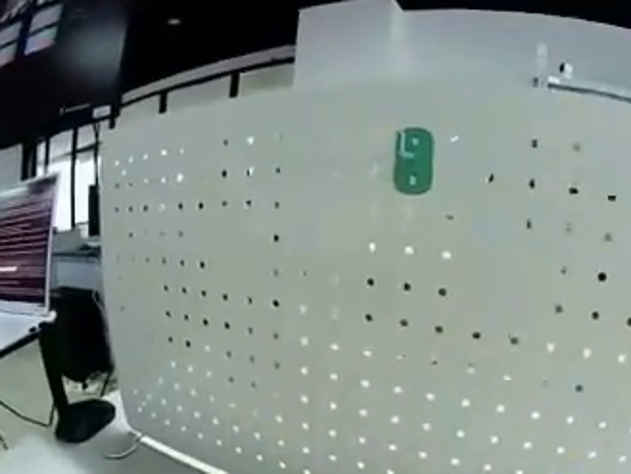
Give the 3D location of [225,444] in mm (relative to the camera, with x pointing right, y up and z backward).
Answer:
(-95, -199, -359)

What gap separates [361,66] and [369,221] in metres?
2.727

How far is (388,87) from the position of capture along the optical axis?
260mm

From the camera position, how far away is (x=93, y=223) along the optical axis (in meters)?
2.543

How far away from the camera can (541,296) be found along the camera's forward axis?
0.733 feet

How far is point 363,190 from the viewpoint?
273 millimetres

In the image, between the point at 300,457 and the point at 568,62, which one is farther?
the point at 568,62

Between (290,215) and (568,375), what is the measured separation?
0.225 metres

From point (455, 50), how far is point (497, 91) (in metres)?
2.758

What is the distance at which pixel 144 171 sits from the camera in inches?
14.71

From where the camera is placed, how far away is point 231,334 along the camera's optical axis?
13.27 inches

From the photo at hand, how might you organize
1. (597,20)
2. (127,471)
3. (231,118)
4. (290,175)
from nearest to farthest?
(290,175) < (231,118) < (127,471) < (597,20)

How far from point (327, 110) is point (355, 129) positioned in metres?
0.027

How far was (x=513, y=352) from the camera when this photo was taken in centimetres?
23.3

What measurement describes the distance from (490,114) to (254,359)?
263 mm

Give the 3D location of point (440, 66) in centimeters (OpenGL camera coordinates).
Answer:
(81.5, 124.2, -259.9)

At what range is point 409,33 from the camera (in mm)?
2682

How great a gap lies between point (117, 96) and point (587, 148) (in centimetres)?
56.1

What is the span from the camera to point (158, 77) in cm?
430.6

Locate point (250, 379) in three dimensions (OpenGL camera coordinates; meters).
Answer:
(-0.058, -0.120, -0.333)

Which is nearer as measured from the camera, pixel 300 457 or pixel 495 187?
pixel 495 187

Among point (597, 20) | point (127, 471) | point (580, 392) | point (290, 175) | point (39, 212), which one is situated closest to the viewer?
point (580, 392)

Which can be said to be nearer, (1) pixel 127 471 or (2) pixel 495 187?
(2) pixel 495 187
